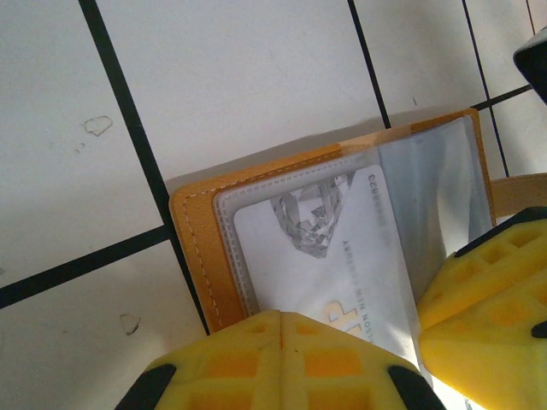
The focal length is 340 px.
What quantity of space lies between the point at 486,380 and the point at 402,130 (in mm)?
89

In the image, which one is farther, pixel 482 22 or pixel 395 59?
pixel 482 22

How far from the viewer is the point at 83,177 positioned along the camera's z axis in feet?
0.256

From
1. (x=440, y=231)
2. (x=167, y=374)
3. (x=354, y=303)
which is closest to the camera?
(x=167, y=374)

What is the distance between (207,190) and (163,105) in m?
0.026

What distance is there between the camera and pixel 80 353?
7.5cm

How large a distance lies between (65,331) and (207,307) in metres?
0.032

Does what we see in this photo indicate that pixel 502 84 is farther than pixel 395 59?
Yes

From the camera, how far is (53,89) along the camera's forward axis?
0.249ft

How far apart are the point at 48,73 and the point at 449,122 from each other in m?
0.146

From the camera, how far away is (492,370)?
95 millimetres

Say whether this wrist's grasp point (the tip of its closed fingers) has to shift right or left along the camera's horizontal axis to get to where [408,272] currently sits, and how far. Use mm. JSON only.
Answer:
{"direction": "right", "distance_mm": 48}

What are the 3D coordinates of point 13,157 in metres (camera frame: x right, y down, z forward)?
(-0.055, -0.010, 0.071)

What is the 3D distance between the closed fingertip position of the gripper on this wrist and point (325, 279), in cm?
2.1

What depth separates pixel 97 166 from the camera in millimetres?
80

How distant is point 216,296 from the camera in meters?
0.089

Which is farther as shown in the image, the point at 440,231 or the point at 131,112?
the point at 440,231

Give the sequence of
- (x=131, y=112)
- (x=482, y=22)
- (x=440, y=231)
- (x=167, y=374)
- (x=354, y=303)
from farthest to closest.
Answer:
(x=482, y=22)
(x=440, y=231)
(x=354, y=303)
(x=131, y=112)
(x=167, y=374)

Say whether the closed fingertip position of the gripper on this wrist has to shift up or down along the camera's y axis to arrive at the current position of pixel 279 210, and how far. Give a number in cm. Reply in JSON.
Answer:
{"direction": "up", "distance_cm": 3.3}

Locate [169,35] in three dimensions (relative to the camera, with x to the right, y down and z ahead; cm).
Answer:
(-2.8, -4.7, 9.2)

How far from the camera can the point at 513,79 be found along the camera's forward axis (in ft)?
0.718

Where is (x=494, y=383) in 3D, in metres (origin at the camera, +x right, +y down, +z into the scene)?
(0.064, 0.051, 0.096)

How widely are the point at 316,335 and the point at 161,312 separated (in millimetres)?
39

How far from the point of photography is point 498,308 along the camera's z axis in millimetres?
102

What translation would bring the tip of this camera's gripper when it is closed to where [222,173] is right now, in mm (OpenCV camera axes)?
(-16, -44, 4)

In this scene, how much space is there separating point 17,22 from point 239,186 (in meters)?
0.061

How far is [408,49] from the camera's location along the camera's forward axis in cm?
15.5
